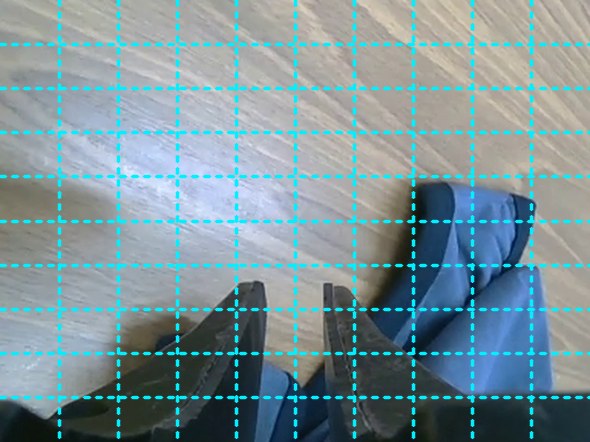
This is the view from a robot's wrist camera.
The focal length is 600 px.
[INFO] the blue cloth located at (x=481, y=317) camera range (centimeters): 27.3
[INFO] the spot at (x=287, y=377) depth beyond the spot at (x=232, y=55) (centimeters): 3.4
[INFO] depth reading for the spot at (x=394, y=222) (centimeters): 26.4
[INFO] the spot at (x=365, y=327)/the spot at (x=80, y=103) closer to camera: spot at (x=365, y=327)
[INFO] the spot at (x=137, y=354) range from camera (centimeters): 20.5
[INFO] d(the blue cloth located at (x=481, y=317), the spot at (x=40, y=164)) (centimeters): 19.7
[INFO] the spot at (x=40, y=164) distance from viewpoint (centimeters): 17.4
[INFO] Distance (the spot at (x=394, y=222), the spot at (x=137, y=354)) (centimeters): 12.3
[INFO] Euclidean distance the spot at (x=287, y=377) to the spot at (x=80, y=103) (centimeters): 12.7
